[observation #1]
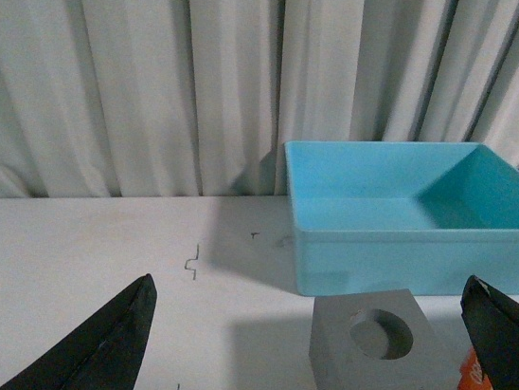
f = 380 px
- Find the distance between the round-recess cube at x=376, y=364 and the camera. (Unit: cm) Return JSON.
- {"value_cm": 27.4}
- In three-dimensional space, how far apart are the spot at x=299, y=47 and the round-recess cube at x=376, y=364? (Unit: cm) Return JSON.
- {"value_cm": 38.8}
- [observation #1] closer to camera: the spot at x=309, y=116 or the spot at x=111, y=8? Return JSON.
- {"value": "spot at x=111, y=8"}
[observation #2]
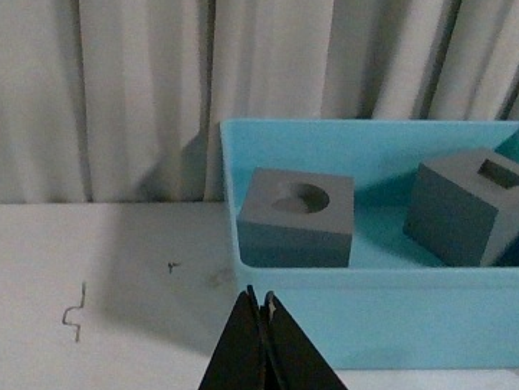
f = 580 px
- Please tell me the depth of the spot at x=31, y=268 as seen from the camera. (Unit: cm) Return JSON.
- {"value_cm": 50.9}
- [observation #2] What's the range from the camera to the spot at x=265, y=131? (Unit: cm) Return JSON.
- {"value_cm": 57.5}
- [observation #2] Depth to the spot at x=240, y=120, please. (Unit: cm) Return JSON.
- {"value_cm": 56.5}
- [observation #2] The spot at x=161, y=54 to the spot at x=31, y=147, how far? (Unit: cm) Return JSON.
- {"value_cm": 16.8}
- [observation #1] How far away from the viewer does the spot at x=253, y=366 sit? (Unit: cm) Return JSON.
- {"value_cm": 36.4}
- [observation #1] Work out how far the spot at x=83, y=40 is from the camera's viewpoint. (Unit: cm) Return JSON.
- {"value_cm": 50.6}
